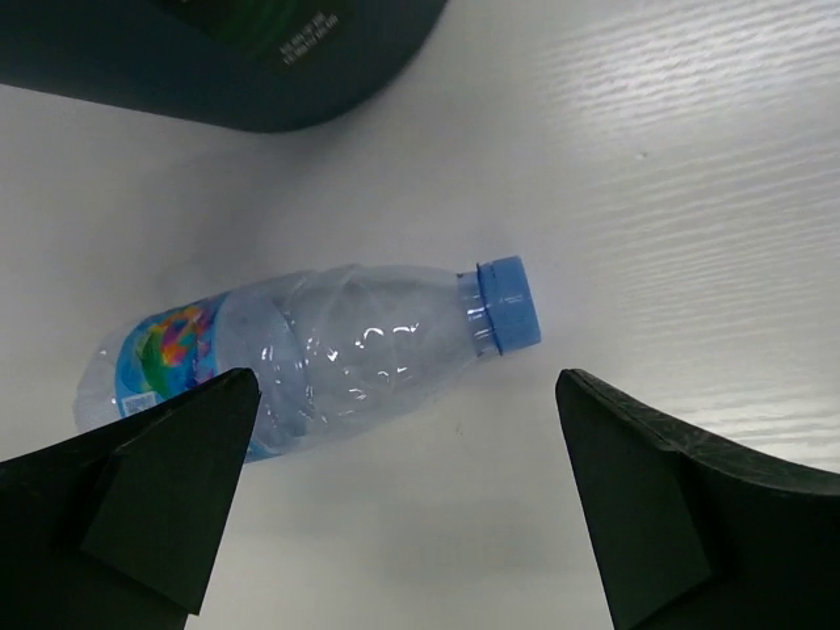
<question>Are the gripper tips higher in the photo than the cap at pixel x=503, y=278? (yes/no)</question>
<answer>no</answer>
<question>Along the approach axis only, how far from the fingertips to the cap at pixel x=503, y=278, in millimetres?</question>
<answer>37 mm</answer>
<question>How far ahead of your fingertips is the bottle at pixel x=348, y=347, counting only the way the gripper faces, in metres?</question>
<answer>0.026 m</answer>
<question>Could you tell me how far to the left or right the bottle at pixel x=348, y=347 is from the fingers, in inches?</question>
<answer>0.8 in left</answer>
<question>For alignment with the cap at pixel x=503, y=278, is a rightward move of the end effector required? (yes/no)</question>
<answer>yes</answer>
